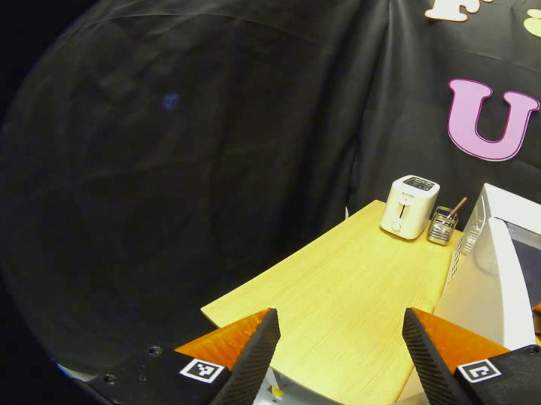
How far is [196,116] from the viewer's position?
486 mm

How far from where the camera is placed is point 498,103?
463 mm

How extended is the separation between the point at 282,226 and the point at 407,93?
743mm

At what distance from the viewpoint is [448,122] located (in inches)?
25.43

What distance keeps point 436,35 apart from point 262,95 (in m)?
0.759

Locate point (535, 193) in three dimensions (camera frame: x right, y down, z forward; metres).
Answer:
(0.842, -0.043, 0.418)

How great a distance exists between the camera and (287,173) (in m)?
0.725

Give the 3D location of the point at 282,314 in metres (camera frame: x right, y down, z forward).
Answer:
(0.009, 0.221, 0.381)

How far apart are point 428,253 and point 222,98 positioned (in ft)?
2.292

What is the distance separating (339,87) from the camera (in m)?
0.781

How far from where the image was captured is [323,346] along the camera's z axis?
12.36 inches

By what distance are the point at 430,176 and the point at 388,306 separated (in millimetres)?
635

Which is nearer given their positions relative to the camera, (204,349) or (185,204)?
(204,349)

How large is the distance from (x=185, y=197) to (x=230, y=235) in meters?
0.191

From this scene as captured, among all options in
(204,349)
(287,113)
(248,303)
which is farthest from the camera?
(287,113)

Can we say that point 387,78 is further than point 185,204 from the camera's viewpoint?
Yes

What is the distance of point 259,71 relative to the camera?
53.2cm

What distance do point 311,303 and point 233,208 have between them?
348 mm

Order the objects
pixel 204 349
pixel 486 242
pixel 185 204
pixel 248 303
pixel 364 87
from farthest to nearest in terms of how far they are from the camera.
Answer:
1. pixel 364 87
2. pixel 185 204
3. pixel 248 303
4. pixel 486 242
5. pixel 204 349

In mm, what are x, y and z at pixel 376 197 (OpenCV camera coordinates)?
(438, -26, 926)

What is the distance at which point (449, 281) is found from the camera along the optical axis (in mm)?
374

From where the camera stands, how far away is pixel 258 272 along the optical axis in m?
0.782
